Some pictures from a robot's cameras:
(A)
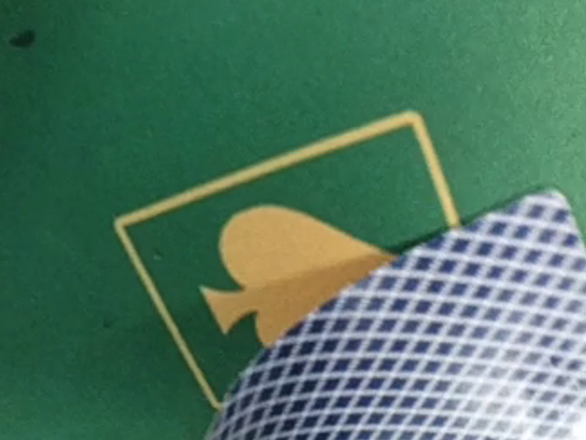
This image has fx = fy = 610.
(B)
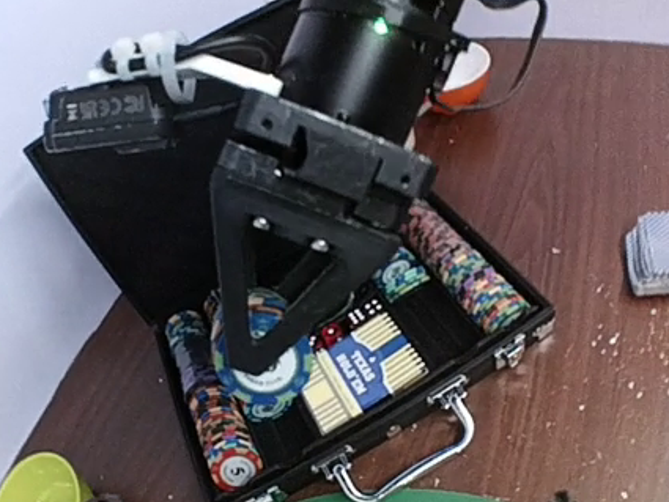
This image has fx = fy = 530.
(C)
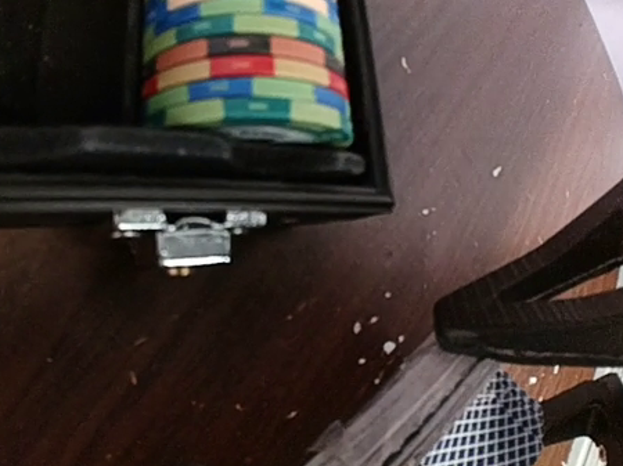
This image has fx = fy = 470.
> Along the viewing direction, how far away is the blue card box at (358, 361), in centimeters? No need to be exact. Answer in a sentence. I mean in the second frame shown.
The depth of the blue card box at (358, 361) is 40 cm.
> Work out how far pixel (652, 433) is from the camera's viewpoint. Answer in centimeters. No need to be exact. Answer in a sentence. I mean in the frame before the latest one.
Pixel (652, 433) lies at roughly 31 cm from the camera.
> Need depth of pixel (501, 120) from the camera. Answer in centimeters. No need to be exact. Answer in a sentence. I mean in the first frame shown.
In camera coordinates, pixel (501, 120) has a depth of 8 cm.
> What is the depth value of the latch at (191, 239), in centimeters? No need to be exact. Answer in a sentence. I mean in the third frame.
In camera coordinates, the latch at (191, 239) has a depth of 7 cm.
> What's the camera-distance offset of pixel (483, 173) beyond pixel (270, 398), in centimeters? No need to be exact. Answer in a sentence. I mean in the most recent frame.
The depth of pixel (483, 173) exceeds that of pixel (270, 398) by 8 cm.
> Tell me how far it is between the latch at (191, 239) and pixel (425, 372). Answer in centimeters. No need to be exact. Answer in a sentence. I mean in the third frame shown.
distance from the latch at (191, 239) to pixel (425, 372) is roughly 5 cm
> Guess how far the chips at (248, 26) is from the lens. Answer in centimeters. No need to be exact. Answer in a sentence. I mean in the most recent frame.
The range from the camera to the chips at (248, 26) is 7 cm.
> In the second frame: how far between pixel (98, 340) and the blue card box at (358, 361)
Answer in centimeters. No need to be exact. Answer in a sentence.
Taking depth into account, pixel (98, 340) and the blue card box at (358, 361) are 32 cm apart.
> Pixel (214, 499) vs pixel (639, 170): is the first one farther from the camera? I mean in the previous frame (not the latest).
No.
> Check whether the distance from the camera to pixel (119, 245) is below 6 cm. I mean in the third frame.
No.
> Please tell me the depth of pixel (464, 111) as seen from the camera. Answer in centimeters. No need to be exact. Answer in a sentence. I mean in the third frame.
The camera is separated from pixel (464, 111) by 19 cm.
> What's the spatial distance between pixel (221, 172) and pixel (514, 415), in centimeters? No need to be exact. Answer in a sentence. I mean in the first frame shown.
The Euclidean distance from pixel (221, 172) to pixel (514, 415) measures 6 cm.
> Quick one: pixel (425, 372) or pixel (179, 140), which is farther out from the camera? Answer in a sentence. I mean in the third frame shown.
Ranking pixel (179, 140) and pixel (425, 372) by depth, the farther comes out as pixel (425, 372).
